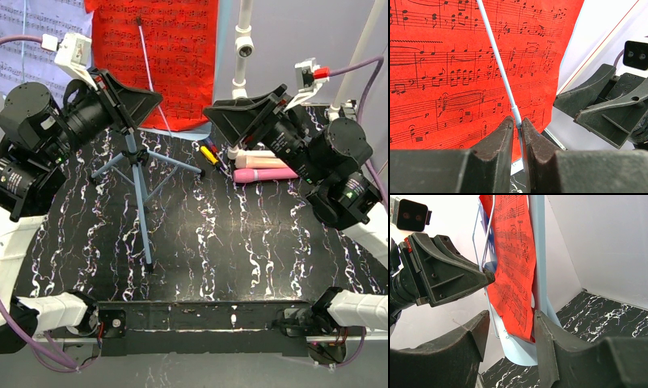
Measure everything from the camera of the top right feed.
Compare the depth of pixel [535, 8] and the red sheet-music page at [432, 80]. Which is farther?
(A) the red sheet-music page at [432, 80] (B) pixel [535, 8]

(B) pixel [535, 8]

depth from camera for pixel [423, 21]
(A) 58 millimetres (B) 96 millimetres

(B) 96 millimetres

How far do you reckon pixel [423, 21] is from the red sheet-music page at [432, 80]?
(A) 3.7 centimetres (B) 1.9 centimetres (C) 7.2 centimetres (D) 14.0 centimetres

(A) 3.7 centimetres

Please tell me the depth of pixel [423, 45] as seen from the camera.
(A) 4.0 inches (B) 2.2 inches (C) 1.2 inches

(A) 4.0 inches

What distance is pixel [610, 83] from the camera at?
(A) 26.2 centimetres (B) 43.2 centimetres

(A) 26.2 centimetres

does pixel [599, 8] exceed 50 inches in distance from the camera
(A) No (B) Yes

(A) No

